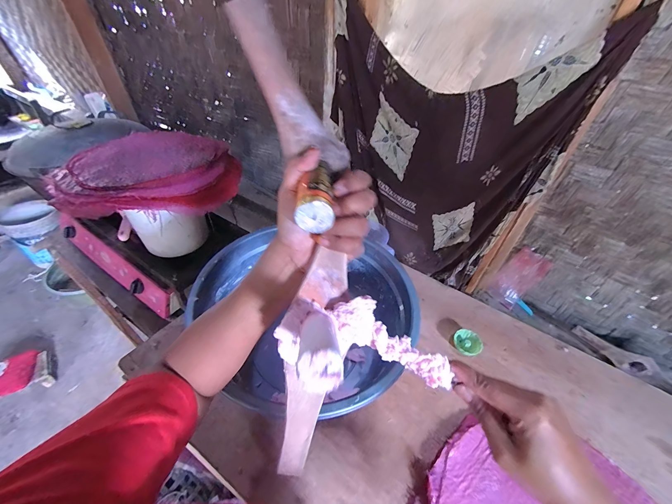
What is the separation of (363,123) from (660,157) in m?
0.59

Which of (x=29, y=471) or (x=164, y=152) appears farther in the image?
(x=164, y=152)

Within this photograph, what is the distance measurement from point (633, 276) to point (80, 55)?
250.6 centimetres

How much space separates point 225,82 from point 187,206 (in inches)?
27.08

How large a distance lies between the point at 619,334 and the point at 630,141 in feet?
1.72

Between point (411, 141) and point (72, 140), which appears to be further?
point (72, 140)

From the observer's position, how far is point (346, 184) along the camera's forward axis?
27.8cm

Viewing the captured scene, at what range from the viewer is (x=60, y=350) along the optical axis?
1.59m

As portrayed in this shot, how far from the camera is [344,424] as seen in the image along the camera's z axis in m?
0.54

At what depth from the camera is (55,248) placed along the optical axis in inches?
44.92

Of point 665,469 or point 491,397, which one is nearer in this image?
point 491,397

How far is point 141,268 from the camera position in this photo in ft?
2.95

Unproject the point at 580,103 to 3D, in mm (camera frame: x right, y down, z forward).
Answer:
(407, -248, 480)

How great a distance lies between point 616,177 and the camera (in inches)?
24.12

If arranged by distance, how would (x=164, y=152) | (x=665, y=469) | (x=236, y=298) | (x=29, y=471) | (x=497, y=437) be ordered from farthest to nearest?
(x=164, y=152) → (x=665, y=469) → (x=236, y=298) → (x=497, y=437) → (x=29, y=471)

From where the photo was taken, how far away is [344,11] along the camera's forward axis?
0.60 meters

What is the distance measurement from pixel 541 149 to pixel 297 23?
729 millimetres

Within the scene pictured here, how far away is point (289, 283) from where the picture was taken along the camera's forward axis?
0.31 metres

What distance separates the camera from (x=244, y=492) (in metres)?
0.46

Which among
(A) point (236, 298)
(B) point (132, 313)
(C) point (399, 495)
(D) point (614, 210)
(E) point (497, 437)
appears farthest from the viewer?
(B) point (132, 313)

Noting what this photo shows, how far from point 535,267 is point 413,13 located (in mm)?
713

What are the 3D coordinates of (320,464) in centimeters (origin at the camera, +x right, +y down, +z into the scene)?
(-2.7, 36.3, 49.3)

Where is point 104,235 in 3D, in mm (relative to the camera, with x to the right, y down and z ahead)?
(-786, -55, 979)
